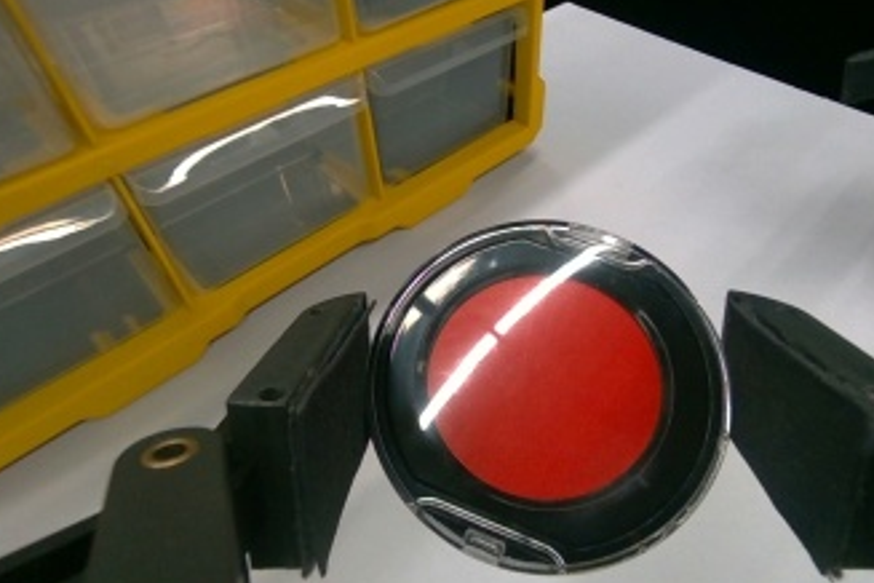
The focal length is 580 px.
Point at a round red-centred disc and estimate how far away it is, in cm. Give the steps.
Location: (543, 365)
Edge pixels: (448, 323), (643, 454)
Apparent size = sqrt((643 - 448)^2 + (454 - 323)^2) = 235 px
Physical size: about 3.4 cm
Depth = focal length * physical size / apparent size = 580 * 3.4 / 235 = 8.4 cm
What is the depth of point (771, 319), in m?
0.086
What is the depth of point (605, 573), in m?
0.234
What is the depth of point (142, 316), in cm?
27.9
